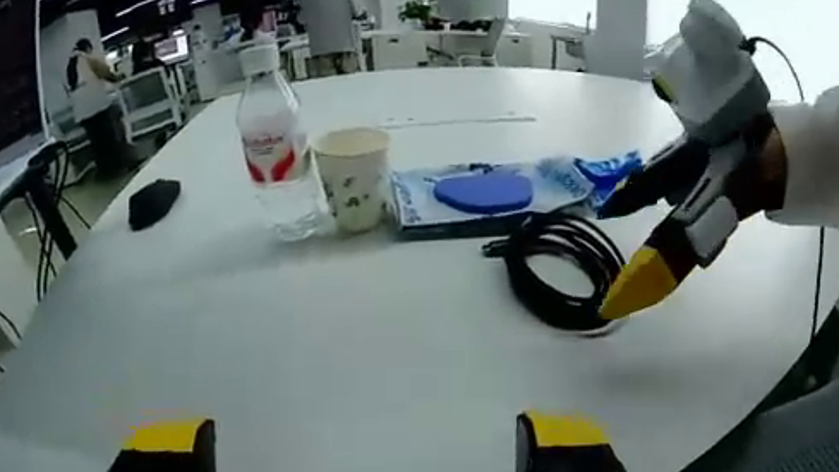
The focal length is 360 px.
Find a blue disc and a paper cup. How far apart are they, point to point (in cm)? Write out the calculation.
Blue disc: at (482, 194), depth: about 34.1 cm
Paper cup: at (352, 169), depth: about 28.4 cm
Difference in the image plane: about 12.7 cm
Depth difference = 34.1 - 28.4 = 5.7 cm
Total distance = sqrt(difference in the image plane^2 + depth difference^2) = sqrt(12.7^2 + 5.7^2) = 13.9 cm
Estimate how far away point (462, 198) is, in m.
0.34
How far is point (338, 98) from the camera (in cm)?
75.7
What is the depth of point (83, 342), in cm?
24.7
